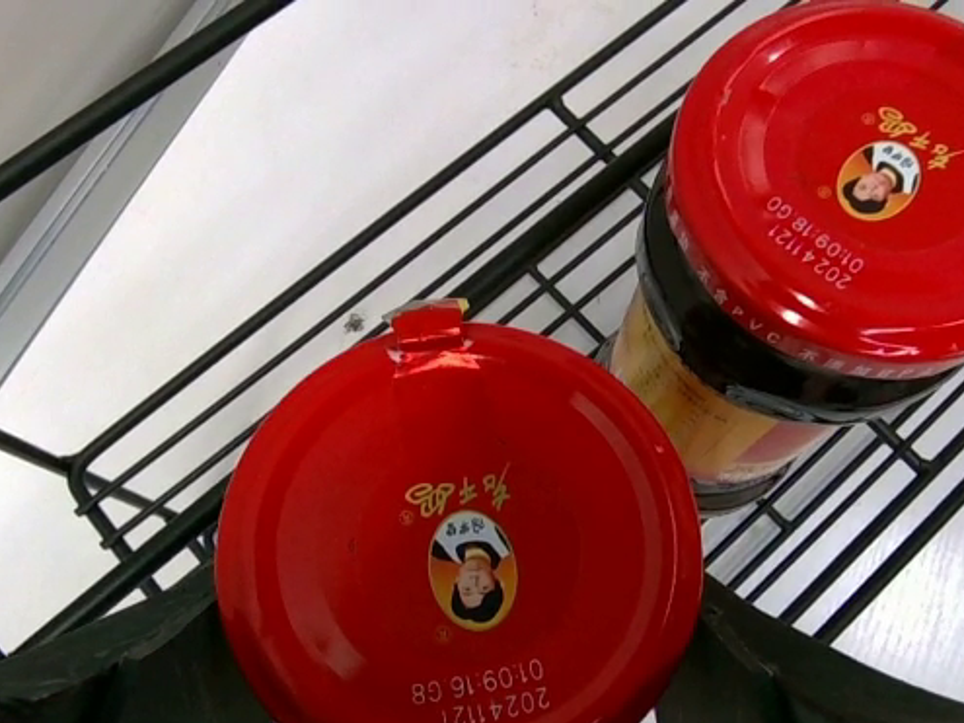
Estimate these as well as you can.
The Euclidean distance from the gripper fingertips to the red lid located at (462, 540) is 1.9 inches.
